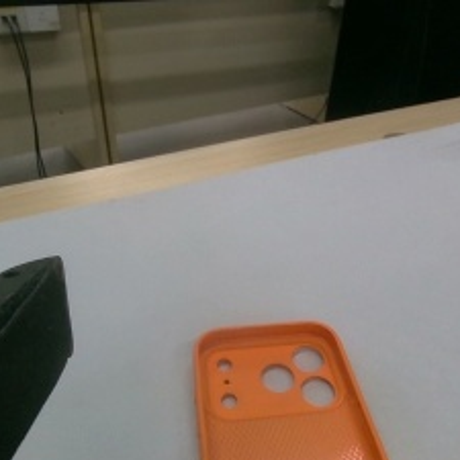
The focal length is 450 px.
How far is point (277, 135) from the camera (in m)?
0.52
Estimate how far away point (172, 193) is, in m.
0.37
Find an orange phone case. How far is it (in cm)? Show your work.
Location: (287, 430)
Edges: (197, 406), (364, 406)
Size in the image = 364 − 197 = 167 px
Actual size ≈ 7.9 cm
Distance from the camera = focal length × actual size / size in the image = 450 × 7.9 / 167 = 21.3 cm
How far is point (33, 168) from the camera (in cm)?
142.9
